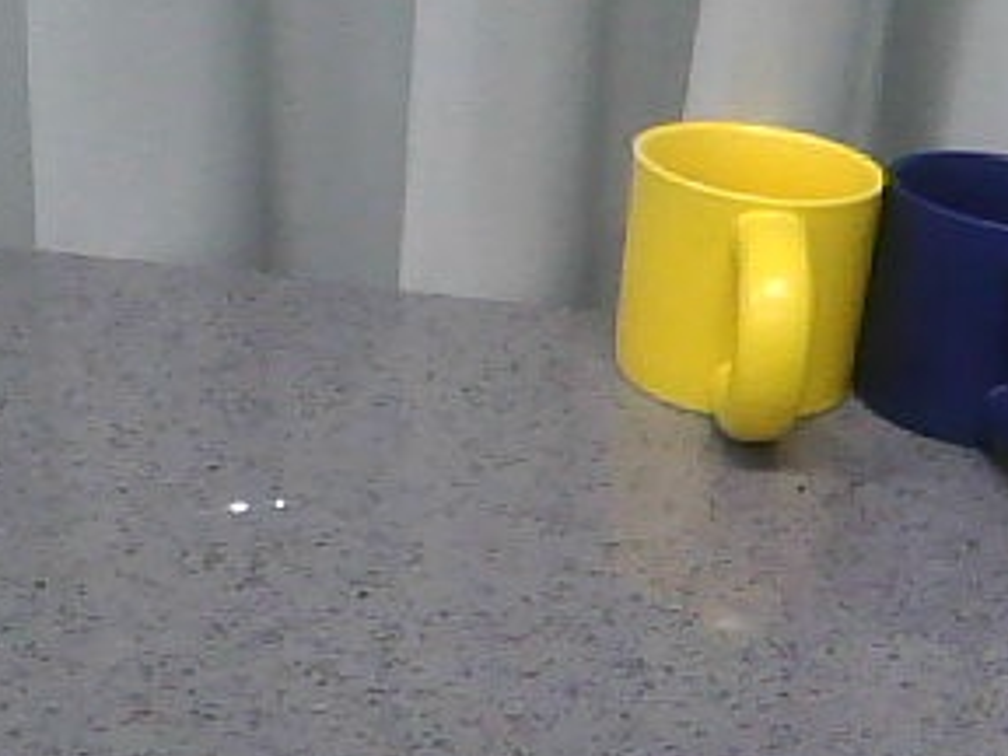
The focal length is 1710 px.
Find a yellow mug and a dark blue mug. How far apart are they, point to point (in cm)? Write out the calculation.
Yellow mug: at (747, 215), depth ≈ 56.0 cm
Dark blue mug: at (995, 274), depth ≈ 57.0 cm
Offset across the image ≈ 8.4 cm
Depth offset = 57.0 - 56.0 = 1.0 cm
Distance = √(offset across the image² + depth offset²) = √(8.4² + 1.0²) = 8.5 cm
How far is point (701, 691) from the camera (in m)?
0.447
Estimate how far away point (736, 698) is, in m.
0.448
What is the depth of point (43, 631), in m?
0.433
